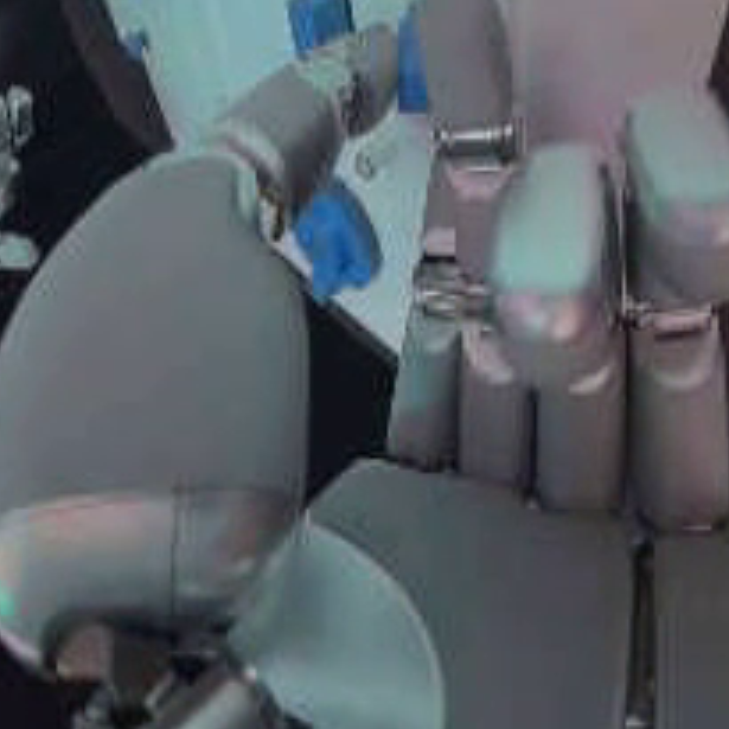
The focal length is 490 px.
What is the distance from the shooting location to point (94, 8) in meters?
0.38

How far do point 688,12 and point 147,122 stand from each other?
0.51 m

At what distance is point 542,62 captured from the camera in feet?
0.35

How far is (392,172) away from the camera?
182 mm

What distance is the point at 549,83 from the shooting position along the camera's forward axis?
0.360 ft

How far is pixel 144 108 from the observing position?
424 mm

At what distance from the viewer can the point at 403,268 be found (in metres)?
0.23

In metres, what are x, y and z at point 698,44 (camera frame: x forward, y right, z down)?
(0.078, 0.073, -0.050)

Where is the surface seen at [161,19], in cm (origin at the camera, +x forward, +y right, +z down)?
(23.1, -12.1, -15.3)

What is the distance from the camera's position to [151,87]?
0.37 meters

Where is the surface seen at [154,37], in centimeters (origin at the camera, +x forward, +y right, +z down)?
(25.2, -13.5, -15.7)

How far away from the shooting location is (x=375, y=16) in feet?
0.42

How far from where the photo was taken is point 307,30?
0.12 meters
